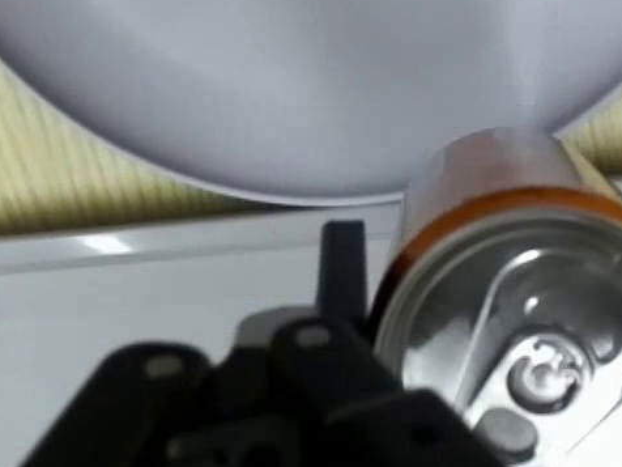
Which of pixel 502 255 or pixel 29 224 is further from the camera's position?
pixel 29 224

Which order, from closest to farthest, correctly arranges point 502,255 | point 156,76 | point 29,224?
1. point 502,255
2. point 156,76
3. point 29,224

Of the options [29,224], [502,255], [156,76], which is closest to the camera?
[502,255]

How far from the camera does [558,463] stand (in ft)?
0.503

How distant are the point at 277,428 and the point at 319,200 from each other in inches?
7.86

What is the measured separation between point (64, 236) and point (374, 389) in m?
0.246

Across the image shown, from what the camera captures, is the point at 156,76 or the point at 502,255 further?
the point at 156,76

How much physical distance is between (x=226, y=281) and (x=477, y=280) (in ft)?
0.681

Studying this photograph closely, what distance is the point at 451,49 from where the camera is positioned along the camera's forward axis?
11.68 inches

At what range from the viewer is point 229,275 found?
0.348m

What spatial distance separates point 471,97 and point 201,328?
13.4cm

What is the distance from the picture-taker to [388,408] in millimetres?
99

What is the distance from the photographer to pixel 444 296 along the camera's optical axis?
151mm

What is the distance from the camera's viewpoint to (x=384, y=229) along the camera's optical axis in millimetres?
316

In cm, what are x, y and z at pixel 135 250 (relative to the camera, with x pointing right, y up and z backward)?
(-6.0, -0.6, -33.5)

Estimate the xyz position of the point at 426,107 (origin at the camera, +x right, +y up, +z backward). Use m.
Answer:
(0.038, 0.041, -0.305)

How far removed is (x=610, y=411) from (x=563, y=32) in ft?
0.546

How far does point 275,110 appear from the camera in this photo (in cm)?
31.4

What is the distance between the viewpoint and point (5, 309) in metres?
0.370

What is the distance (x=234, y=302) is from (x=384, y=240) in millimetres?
67

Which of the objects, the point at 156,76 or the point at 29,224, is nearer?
the point at 156,76

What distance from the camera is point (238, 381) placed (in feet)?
0.394

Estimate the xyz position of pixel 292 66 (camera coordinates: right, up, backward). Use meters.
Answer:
(-0.006, 0.055, -0.308)
